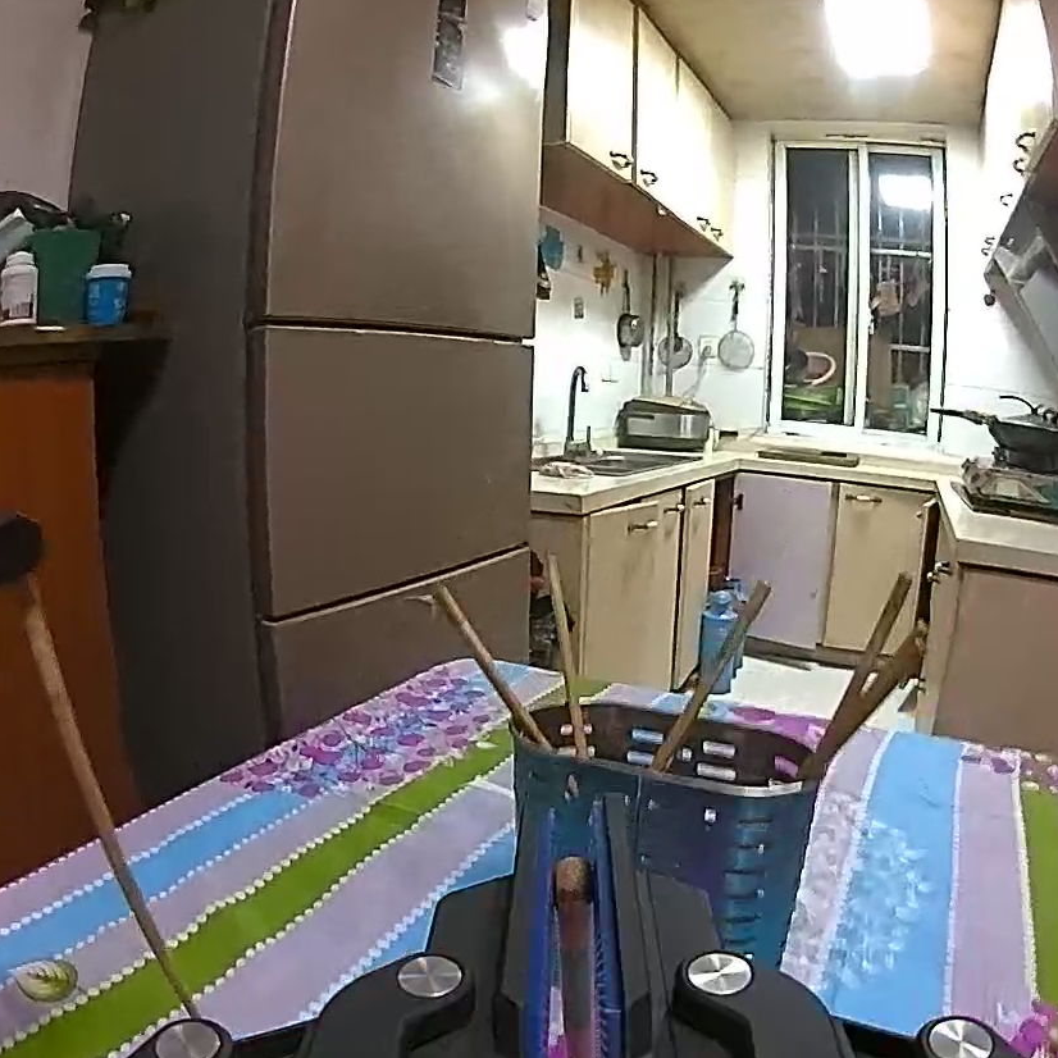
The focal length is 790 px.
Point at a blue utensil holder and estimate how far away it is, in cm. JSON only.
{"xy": [723, 817], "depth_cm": 33.1}
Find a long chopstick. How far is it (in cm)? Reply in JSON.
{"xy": [523, 720], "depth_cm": 38.3}
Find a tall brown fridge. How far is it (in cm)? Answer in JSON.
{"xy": [317, 118], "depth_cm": 76.5}
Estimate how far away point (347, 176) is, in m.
0.830
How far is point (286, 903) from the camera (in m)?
0.441
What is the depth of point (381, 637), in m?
1.045
